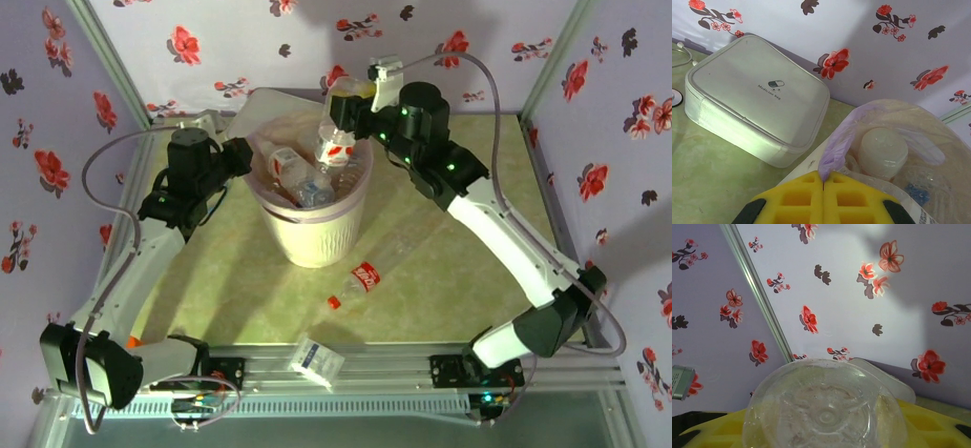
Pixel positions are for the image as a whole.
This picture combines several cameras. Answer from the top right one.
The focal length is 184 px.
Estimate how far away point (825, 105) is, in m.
0.45
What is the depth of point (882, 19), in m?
0.44
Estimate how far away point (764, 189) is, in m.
0.36
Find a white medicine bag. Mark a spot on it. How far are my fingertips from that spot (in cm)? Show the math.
Where the fingertips would meet: pixel (823, 169), depth ≈ 9.5 cm
White medicine bag: pixel (756, 98), depth ≈ 35.2 cm
Forward = object depth - fingertip depth = 35.2 - 9.5 = 25.7 cm
Right of the fingertips ≈ -12.6 cm
Down from the fingertips ≈ -5.6 cm
Total distance = sqrt(forward^2 + right^2 + down^2) = sqrt(25.7^2 + (-12.6)^2 + (-5.6)^2) = 29.2 cm
